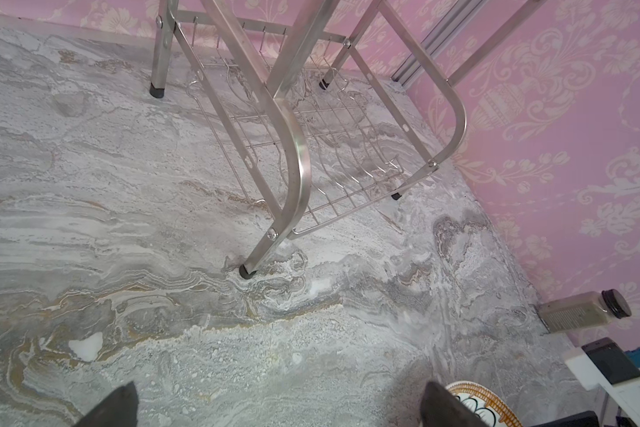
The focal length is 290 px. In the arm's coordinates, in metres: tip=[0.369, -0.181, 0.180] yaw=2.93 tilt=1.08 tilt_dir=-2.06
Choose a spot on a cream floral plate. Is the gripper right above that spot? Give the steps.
Cream floral plate: pixel (478, 398)
Spot straight below the gripper: (174, 415)
Error right in the image: about 0.326 m
Error up in the image: about 0.014 m
Image right, in the arm's axes = (cos(yaw), sin(yaw)) = (cos(2.93), sin(2.93)) = (-0.978, 0.210)
Image up, in the arm's axes = (-sin(yaw), cos(yaw)) = (-0.210, -0.978)
Move = error right * image right + error up * image up = 0.326 * (-0.978, 0.210) + 0.014 * (-0.210, -0.978) = (-0.322, 0.055) m
Goal = tip + move = (0.369, -0.181) + (-0.322, 0.055) = (0.047, -0.126) m
Length of the move = sqrt((-0.322)^2 + 0.055^2) = 0.327 m
Lined up (within 0.02 m)? 0.327 >= 0.02, so no
